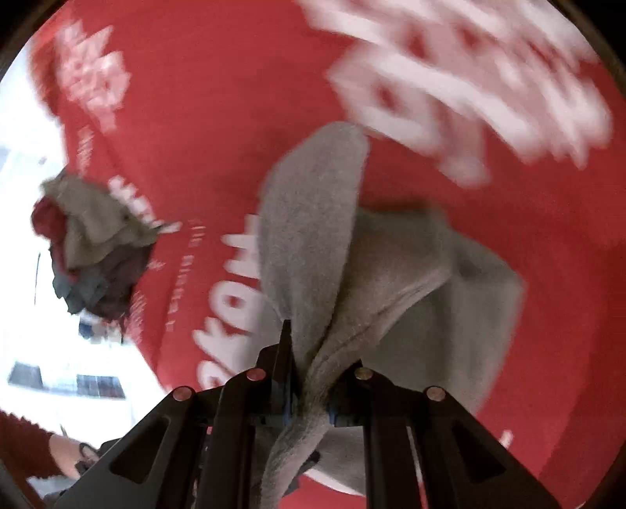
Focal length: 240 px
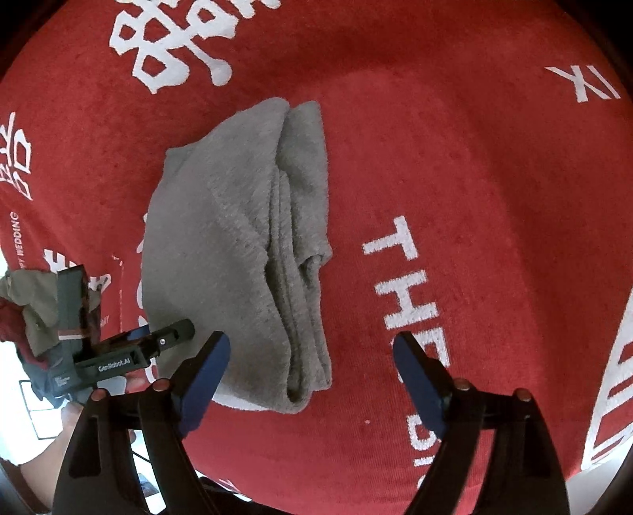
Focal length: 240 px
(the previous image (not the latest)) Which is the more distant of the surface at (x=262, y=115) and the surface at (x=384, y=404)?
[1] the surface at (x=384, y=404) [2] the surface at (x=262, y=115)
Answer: 2
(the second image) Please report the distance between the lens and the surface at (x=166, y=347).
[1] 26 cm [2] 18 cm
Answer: 2
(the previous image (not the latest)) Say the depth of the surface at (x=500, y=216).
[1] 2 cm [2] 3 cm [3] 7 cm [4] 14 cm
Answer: 4
